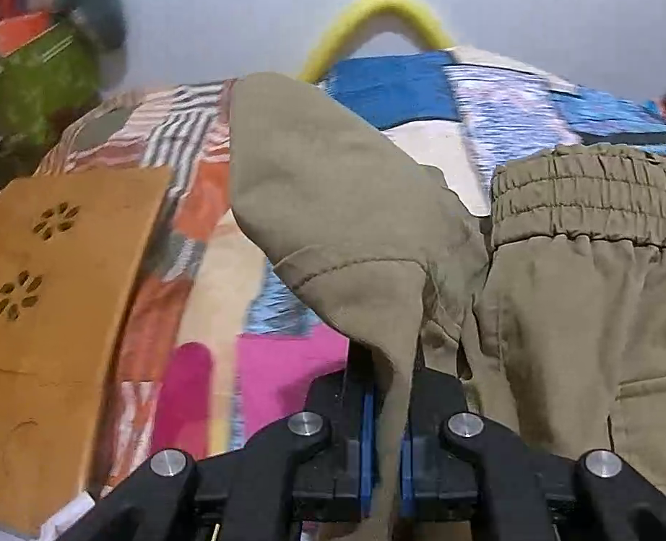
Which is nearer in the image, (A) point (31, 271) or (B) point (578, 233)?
(B) point (578, 233)

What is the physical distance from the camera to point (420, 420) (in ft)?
0.266

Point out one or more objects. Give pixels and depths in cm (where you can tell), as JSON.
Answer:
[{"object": "folded pink cloth", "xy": [277, 375], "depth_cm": 33.7}, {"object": "gathered elastic waistband", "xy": [651, 204]}]

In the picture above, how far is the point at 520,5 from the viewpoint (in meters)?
1.159

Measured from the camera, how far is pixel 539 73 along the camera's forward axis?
62.8cm

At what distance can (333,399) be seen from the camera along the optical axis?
8.9 centimetres

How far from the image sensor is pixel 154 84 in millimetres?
1379

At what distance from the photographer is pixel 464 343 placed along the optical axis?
144 millimetres

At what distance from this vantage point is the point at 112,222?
0.535 metres

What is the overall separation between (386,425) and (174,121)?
815 millimetres

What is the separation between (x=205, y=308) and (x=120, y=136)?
19.78 inches

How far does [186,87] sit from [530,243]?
0.861 metres

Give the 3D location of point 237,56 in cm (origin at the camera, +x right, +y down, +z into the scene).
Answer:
(-33.3, -69.3, 132.3)

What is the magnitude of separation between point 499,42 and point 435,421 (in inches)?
59.72

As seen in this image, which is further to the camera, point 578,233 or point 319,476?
point 578,233

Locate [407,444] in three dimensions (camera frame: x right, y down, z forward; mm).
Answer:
(13, 32, 77)

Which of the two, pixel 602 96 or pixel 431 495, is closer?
pixel 431 495

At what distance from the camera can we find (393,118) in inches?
21.85
